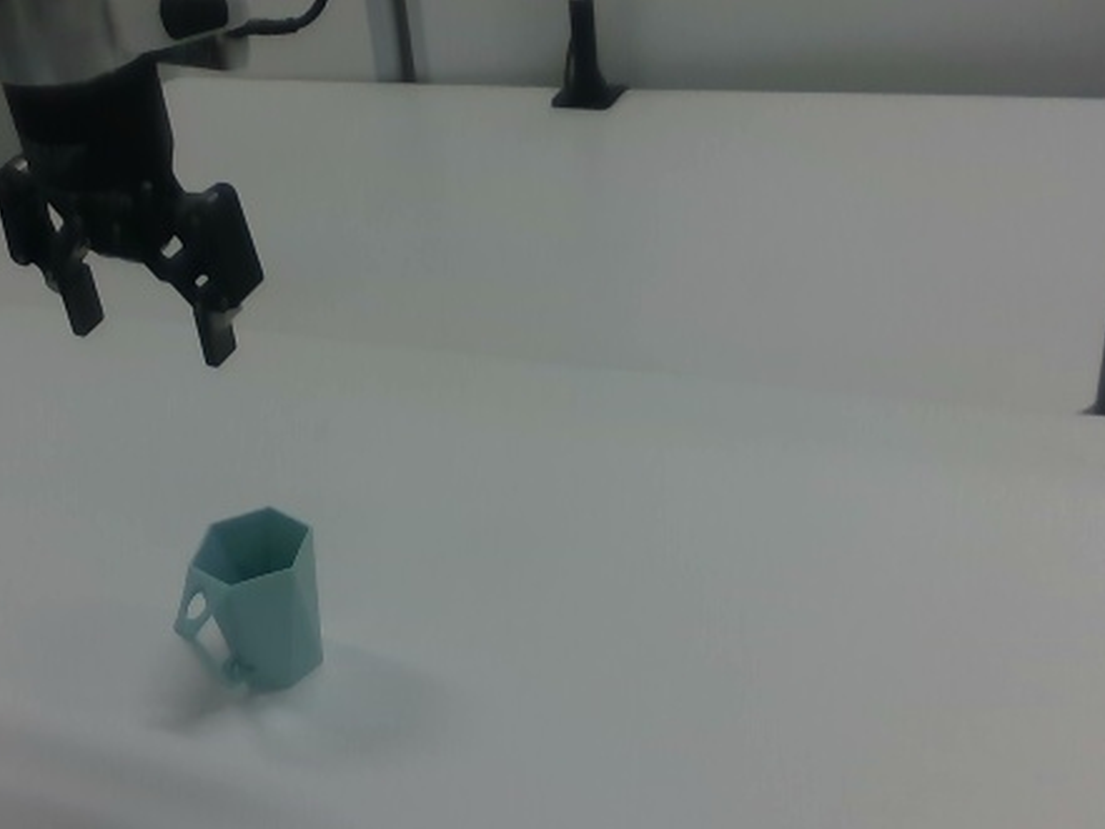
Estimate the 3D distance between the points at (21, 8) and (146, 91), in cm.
7.7
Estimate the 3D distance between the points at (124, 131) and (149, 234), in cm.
6.1
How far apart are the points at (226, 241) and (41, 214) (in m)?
0.130
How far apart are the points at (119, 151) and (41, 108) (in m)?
0.041
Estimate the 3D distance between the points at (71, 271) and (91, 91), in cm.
13.2
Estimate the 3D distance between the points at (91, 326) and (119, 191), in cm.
11.6
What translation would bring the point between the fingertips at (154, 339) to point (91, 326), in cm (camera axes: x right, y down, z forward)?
-3.8, -0.8, 1.9
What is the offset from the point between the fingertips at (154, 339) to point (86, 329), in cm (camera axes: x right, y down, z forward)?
-4.0, -0.7, 1.5
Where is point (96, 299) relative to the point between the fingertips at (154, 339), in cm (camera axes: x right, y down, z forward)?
-3.5, -2.4, 1.8
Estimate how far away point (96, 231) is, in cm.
79.1
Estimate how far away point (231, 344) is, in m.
0.806
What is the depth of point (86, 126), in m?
0.720
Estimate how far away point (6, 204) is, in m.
0.813
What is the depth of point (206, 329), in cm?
79.5
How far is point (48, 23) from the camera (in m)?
0.682
